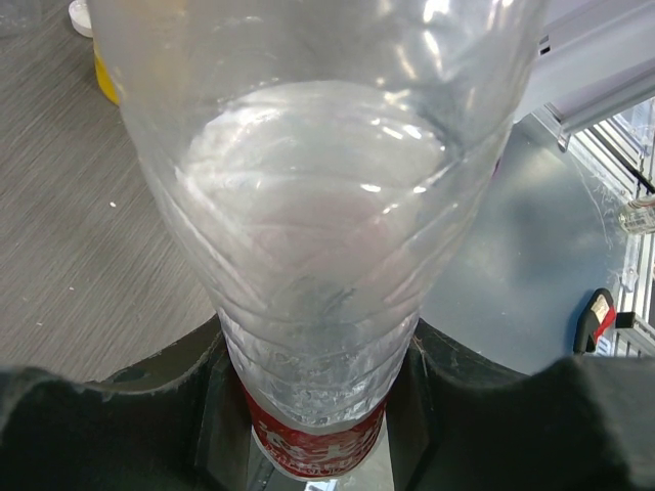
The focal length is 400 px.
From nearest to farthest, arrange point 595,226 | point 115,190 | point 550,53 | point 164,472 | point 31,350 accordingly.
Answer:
1. point 164,472
2. point 31,350
3. point 550,53
4. point 115,190
5. point 595,226

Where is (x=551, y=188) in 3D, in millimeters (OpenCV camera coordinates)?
(369, -98, 661)

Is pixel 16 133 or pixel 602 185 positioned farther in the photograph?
pixel 602 185

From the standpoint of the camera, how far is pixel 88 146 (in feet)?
1.182

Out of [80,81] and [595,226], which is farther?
[595,226]

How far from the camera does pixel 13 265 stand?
31.6 cm

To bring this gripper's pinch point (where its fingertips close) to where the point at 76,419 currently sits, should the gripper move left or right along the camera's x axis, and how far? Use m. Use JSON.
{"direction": "left", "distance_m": 0.023}

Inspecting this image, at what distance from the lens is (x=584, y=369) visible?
0.113 ft

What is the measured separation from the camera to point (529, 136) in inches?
26.17

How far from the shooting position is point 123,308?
345 mm

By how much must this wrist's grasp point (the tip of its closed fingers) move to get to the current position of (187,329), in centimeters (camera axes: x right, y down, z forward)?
(-12.5, 5.7, 21.5)

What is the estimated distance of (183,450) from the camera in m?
0.064

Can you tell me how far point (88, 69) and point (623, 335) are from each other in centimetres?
82.2

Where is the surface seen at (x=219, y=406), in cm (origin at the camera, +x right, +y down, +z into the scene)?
(-2.3, 3.3, 8.3)

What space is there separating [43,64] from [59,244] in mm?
168

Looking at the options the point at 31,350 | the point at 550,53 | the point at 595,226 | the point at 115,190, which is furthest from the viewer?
the point at 595,226

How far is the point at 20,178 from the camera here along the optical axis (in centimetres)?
33.2

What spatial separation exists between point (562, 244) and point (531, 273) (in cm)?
9.9

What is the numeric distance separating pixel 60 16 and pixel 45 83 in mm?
72

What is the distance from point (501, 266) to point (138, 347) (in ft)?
1.539

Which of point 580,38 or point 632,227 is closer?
point 580,38

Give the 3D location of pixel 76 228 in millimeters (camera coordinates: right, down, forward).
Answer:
(-217, -16, 342)

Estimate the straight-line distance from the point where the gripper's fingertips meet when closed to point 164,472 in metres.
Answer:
0.091

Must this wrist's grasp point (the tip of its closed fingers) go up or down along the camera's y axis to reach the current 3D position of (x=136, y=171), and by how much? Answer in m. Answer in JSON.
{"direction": "up", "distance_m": 0.090}

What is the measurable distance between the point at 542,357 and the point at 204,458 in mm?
598

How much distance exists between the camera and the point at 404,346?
0.302 feet

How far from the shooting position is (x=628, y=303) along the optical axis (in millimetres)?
691
